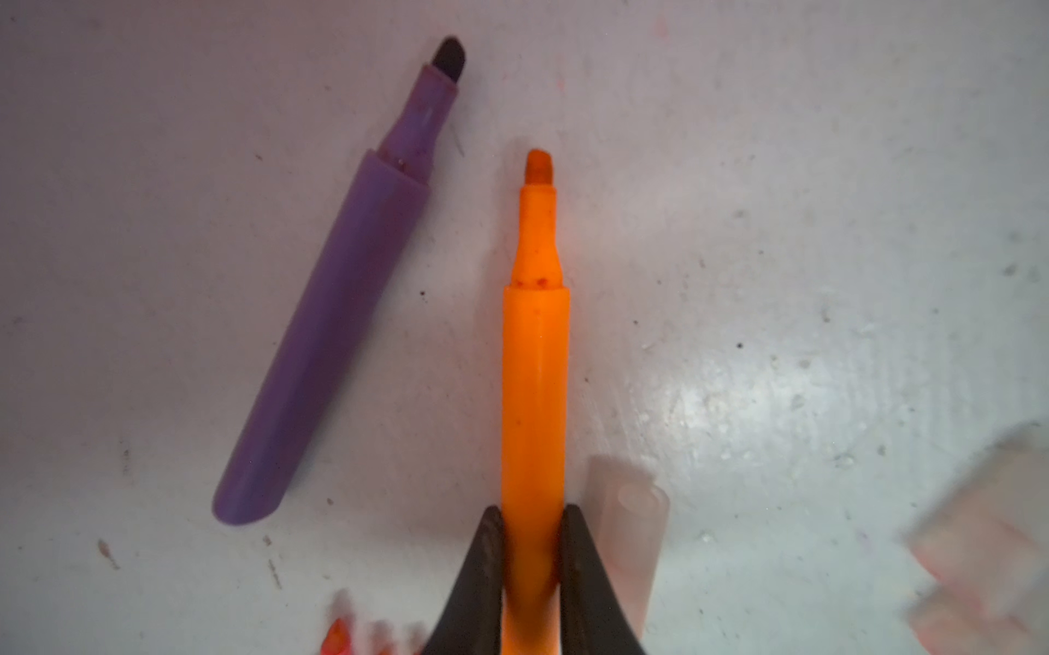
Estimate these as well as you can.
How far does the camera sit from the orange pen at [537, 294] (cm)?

7.4

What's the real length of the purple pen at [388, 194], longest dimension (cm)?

11.9

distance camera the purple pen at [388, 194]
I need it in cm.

7.7

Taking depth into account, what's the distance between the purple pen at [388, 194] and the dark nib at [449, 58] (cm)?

2.9

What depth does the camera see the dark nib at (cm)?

7.5

